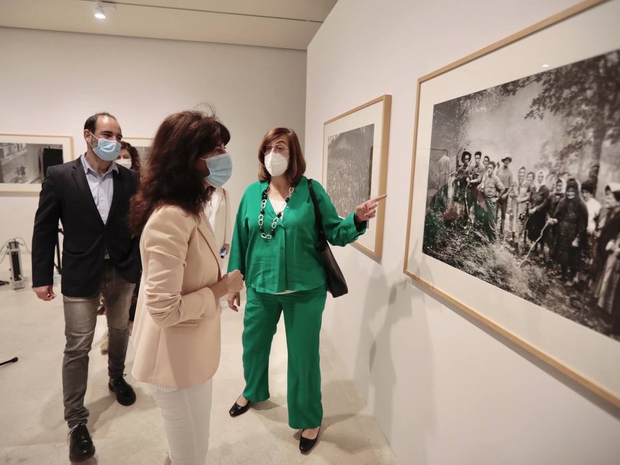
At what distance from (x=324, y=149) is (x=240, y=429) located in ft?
8.03

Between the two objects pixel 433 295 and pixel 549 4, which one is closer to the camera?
pixel 549 4

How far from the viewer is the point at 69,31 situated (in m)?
5.62

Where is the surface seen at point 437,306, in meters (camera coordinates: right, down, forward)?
(0.60, 0.34, 1.67)

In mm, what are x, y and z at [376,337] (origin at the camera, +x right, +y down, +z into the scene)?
(440, 695, 2368)

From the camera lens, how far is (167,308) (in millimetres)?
1192

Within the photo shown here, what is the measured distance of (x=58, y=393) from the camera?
263cm

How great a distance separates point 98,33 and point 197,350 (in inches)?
248

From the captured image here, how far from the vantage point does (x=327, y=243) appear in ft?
7.12

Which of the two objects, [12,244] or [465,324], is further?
[12,244]

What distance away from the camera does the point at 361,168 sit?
8.27ft

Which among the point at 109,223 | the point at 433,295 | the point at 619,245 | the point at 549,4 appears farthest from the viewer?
the point at 109,223

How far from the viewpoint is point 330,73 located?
11.1 feet

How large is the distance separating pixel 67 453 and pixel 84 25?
19.0 ft

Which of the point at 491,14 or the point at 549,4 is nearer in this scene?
the point at 549,4

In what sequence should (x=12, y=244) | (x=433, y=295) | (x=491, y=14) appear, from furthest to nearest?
(x=12, y=244)
(x=433, y=295)
(x=491, y=14)

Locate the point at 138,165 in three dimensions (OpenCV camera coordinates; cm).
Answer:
(-165, -64, 347)

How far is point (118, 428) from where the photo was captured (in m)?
2.28

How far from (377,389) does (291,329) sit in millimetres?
738

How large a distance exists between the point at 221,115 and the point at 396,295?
200 inches

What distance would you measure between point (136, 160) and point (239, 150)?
9.57ft

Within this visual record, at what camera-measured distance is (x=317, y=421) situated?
2.22m

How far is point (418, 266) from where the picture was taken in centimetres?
180
